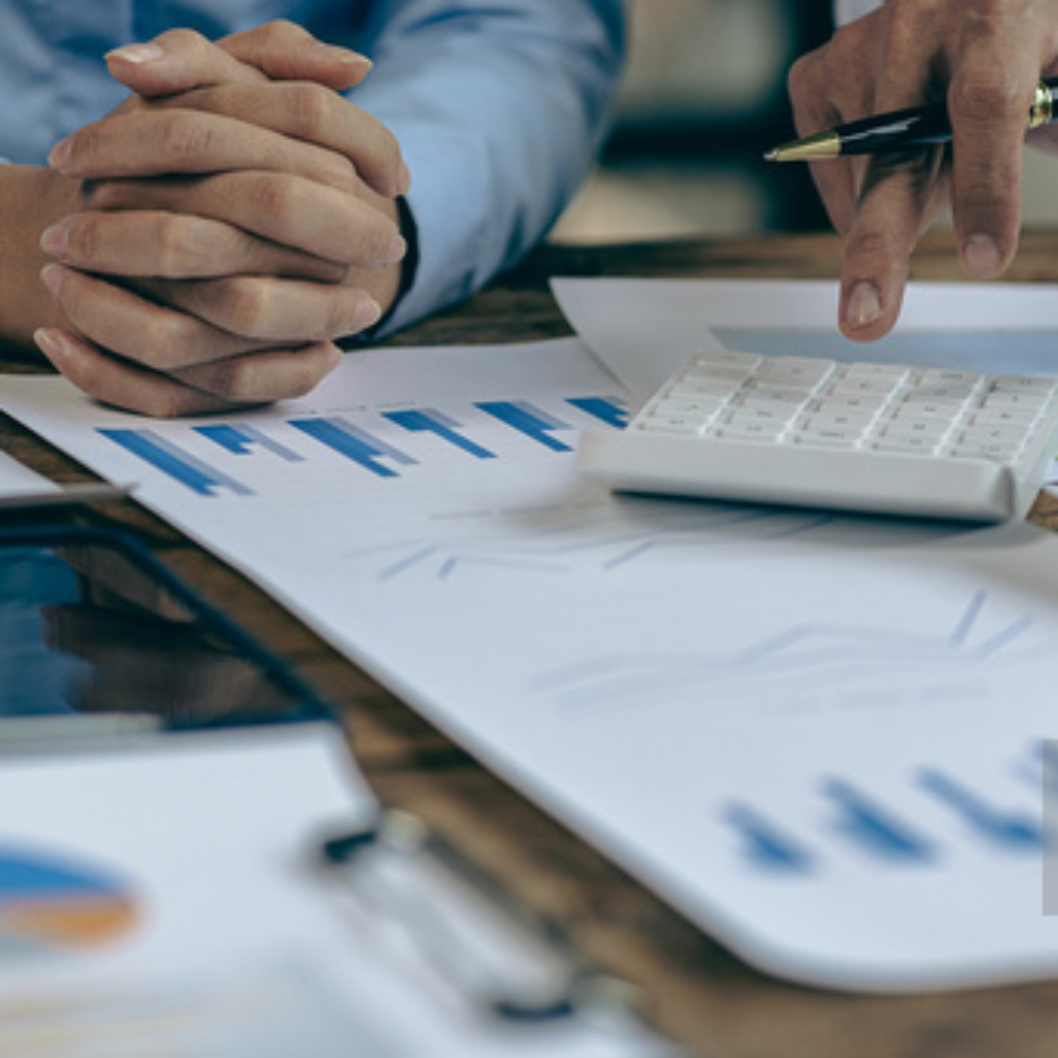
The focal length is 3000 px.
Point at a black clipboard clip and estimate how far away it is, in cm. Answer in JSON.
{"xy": [465, 926], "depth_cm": 54.8}
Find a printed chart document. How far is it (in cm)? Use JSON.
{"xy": [747, 663], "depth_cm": 65.8}
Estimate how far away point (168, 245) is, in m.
0.847
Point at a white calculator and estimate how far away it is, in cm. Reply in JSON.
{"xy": [839, 437], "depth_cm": 77.0}
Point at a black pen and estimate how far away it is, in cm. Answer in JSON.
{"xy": [1044, 109], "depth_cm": 88.7}
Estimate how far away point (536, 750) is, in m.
0.615
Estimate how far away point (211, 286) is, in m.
0.849
